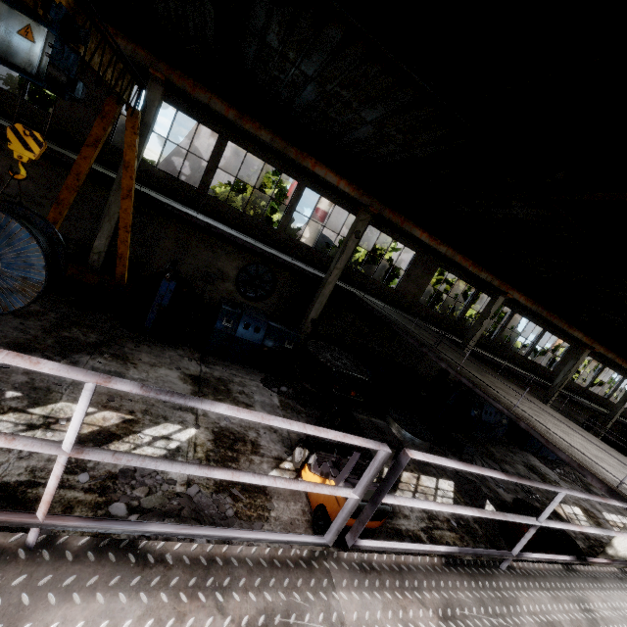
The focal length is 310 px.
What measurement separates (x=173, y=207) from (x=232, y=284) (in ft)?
16.8

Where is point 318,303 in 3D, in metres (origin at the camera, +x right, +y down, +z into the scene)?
(0.26, -0.49, 14.93)

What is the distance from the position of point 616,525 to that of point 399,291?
15.7m

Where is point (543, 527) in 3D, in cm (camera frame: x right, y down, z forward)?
(717, 668, 979)

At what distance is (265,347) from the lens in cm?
1206

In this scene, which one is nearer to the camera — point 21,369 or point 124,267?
point 21,369

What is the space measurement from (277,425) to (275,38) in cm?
1082

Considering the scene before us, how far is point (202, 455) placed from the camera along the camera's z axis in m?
7.11

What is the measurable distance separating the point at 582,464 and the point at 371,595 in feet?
21.8

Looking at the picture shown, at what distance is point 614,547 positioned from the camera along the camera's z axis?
13.1 feet

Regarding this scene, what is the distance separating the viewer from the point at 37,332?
8.19 meters

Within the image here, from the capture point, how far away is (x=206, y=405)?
3.35 feet

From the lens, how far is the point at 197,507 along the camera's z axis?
5.66 meters

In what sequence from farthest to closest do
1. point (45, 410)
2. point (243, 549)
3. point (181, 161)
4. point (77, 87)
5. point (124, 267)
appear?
point (181, 161) → point (124, 267) → point (45, 410) → point (77, 87) → point (243, 549)

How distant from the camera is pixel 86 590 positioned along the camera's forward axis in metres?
1.00

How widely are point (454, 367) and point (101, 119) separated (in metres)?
12.6

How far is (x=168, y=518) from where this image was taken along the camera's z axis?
5.23m

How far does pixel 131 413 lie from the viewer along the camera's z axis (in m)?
7.21

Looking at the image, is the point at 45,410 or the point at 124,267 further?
the point at 124,267

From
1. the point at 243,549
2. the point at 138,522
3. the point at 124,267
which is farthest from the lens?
the point at 124,267

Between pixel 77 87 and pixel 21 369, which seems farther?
pixel 21 369

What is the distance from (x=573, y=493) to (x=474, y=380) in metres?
7.13

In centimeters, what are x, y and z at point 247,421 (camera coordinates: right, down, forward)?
(-190, 310, 898)
